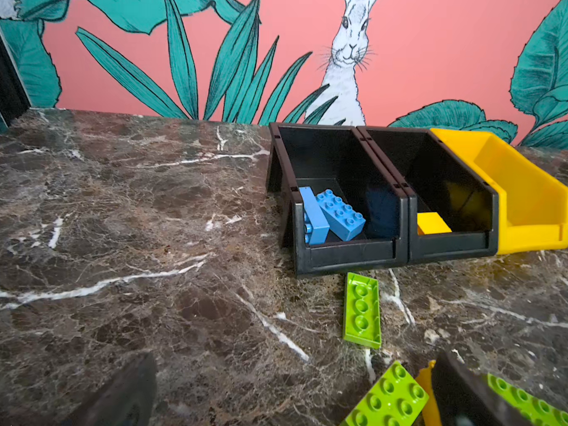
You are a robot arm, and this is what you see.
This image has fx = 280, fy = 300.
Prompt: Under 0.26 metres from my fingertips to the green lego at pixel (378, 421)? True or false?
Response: True

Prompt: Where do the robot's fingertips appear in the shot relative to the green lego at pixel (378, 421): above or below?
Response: Above

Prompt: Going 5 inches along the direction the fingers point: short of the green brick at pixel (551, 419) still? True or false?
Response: False

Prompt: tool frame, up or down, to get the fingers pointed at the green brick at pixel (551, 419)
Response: down

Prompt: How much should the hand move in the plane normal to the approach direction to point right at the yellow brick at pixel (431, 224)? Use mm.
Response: 169 to the right, 79 down

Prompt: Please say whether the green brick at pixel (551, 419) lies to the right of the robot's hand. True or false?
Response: True

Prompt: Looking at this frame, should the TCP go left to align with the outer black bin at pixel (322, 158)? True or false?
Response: False

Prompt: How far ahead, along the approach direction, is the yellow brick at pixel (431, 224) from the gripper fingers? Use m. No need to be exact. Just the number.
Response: 0.22

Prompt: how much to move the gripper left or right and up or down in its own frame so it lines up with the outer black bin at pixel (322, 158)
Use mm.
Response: 49 to the right, 34 down

